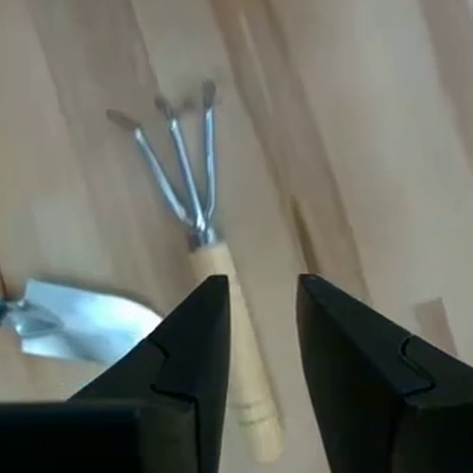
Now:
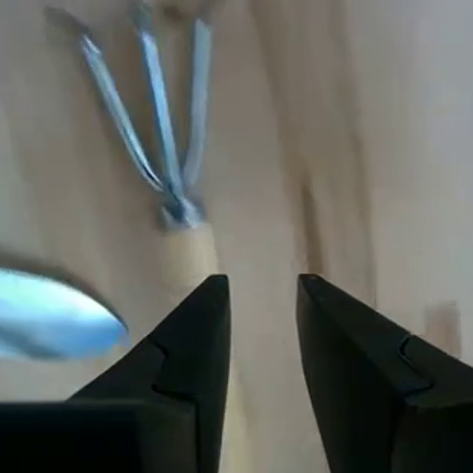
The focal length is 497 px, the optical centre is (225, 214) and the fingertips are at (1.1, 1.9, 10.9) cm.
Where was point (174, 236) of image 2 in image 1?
[200, 253]
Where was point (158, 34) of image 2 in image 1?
[181, 120]
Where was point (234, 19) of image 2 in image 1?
[232, 106]
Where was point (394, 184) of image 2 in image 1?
[368, 211]
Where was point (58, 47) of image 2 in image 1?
[117, 137]
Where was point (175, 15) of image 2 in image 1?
[191, 107]
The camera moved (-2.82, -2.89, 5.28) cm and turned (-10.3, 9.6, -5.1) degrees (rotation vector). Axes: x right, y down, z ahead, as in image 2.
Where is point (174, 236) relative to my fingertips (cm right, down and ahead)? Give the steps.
In image 1: (200, 253)
Lens distortion: small
With the camera's turn undone = (200, 253) rotated by (10.3, -9.6, 5.1) degrees = (115, 157)
Parallax in y = 157 - 236 = -79 px
Pixels from centre = 157 - 214 = -57 px
Depth = (focal length × move down - pixels from centre × move ahead) / parallax = (497 × (-2.89) - (-57) × 5.28) / (-79) = (-1436.33 - (-300.96)) / (-79) = -1135.37 / (-79) = 14.4 cm
Right of the camera = (x - centre x) × depth / focal length = (174 - 225) × 14.4 / 497 = -1.5 cm
Down from the camera = (y - centre y) × depth / focal length = (236 - 214) × 14.4 / 497 = 0.6 cm
Offset = (right, down, depth) - fingertips = (-1.5, 0.6, 14.4) - (1.1, 1.9, 10.9) = (-2.6, -1.3, 3.5) cm
Between the fingers? no
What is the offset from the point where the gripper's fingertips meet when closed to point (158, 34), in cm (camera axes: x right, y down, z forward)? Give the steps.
In image 1: (181, 120)
Lens distortion: small
With the camera's turn undone = (181, 120) rotated by (10.3, -9.6, 5.1) degrees = (104, 11)
Parallax in x = 104 - 158 = -54 px
Pixels from centre = 104 - 225 = -121 px
Depth = (focal length × move right - pixels from centre × move ahead) / parallax = (497 × (-2.82) - (-121) × 5.28) / (-54) = (-1401.54 - (-638.88)) / (-54) = -762.66 / (-54) = 14.1 cm
Right of the camera = (x - centre x) × depth / focal length = (158 - 225) × 14.1 / 497 = -1.9 cm
Down from the camera = (y - centre y) × depth / focal length = (34 - 214) × 14.1 / 497 = -5.1 cm
Offset = (right, down, depth) - fingertips = (-1.9, -5.1, 14.1) - (1.1, 1.9, 10.9) = (-3.0, -7.0, 3.2) cm
Between the fingers? no
